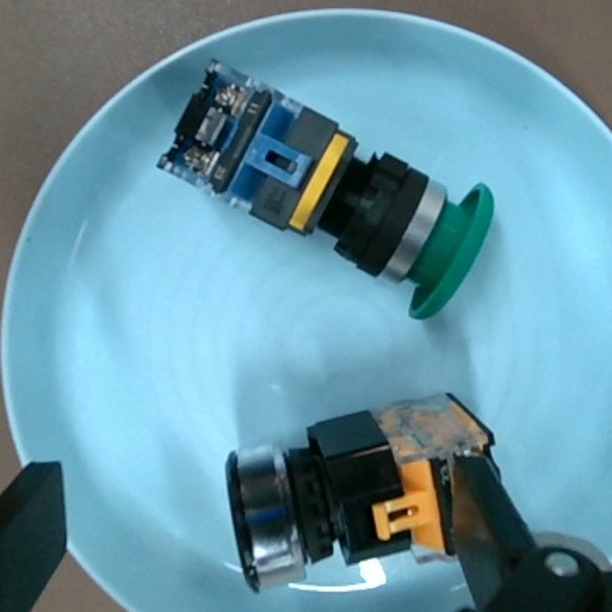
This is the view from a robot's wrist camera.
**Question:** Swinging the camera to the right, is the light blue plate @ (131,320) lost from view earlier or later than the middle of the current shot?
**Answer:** Earlier.

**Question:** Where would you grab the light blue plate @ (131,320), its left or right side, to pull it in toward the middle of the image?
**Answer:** Right.

